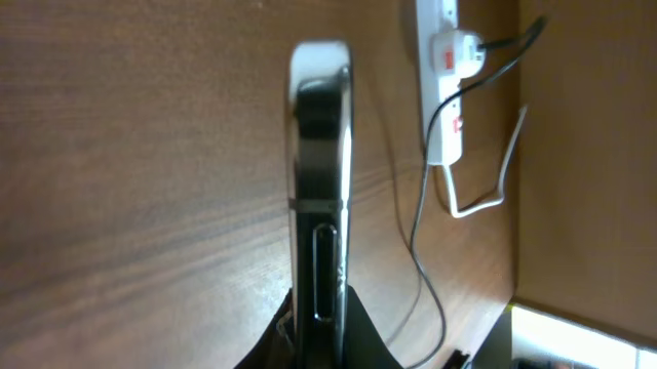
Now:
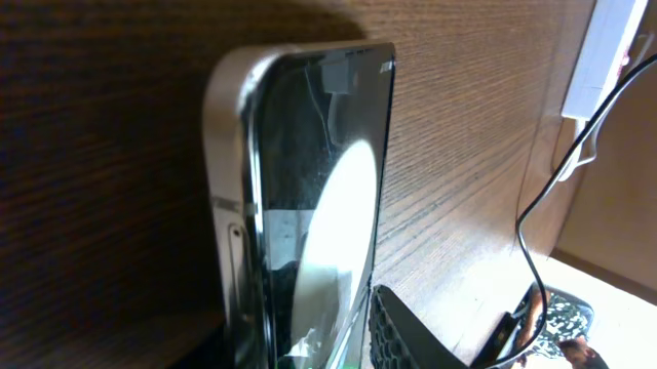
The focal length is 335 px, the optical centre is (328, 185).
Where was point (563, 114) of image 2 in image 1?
[428, 162]
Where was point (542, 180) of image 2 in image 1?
[430, 217]
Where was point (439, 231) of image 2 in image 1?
hidden
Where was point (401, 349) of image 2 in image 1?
on the gripper
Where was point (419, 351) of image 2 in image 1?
on the gripper
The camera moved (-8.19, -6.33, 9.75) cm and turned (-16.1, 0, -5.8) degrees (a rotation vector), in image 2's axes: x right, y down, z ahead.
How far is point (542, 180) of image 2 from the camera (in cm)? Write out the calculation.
Same point in image 1: (430, 217)
Lens distortion: small
With the camera's turn undone = (430, 217) rotated by (16.1, 0, 5.8) degrees = (432, 133)
Shift in x = 432 - 542 = -110 px
Pixels from centre = 432 - 328 = 104 px
Depth = (focal length * move right - pixels from centre * move ahead) / shift = (335 * (-8.19) - 104 * 9.75) / (-110) = (-2743.65 - 1014) / (-110) = -3757.65 / (-110) = 34.2 cm
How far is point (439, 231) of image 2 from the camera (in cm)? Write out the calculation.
Same point in image 1: hidden, so can't triangulate
Depth by eye ≈ 17.7 cm
